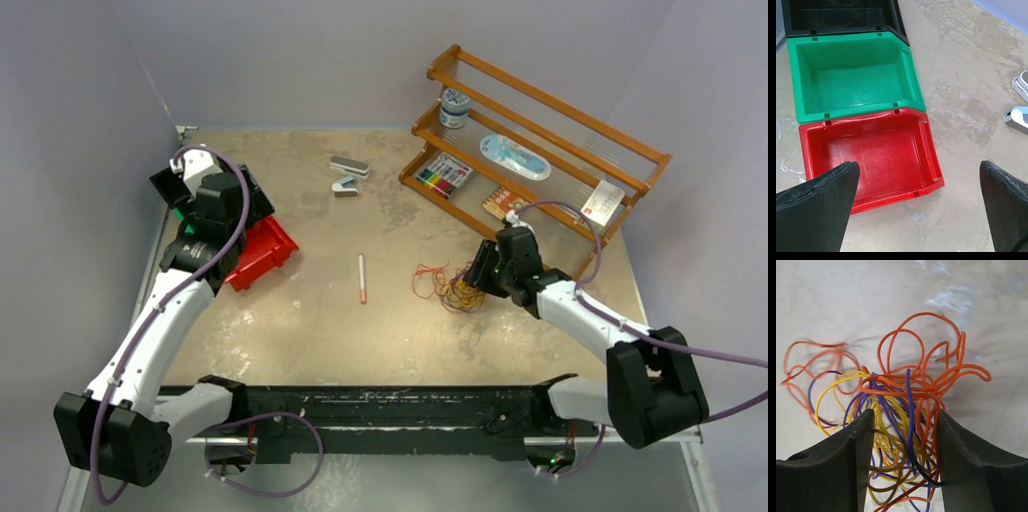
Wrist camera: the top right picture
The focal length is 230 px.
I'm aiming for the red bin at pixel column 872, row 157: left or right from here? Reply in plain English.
Aligning the TCP with the red bin at pixel column 872, row 157 requires a shift to the left.

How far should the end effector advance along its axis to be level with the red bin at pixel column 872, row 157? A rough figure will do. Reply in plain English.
For the fingertips to be even with the red bin at pixel column 872, row 157, the arm must advance 13 centimeters.

